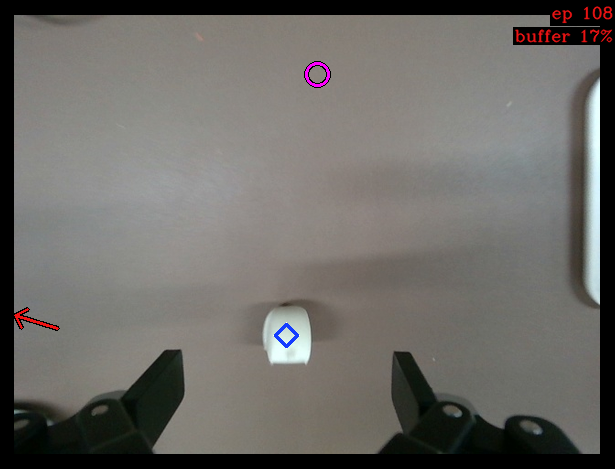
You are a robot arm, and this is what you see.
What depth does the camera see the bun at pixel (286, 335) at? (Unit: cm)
Looking through the camera, the bun at pixel (286, 335) is about 30.9 centimetres away.

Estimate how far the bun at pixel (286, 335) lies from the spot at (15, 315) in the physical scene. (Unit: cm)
A straight line from the spot at (15, 315) to the bun at pixel (286, 335) would be 26.5 centimetres long.

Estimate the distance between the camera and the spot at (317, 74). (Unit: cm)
The z-distance from the camera to the spot at (317, 74) is 30.8 centimetres.

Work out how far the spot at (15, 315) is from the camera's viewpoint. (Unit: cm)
From where the picture was taken, the spot at (15, 315) is about 33.9 centimetres away.

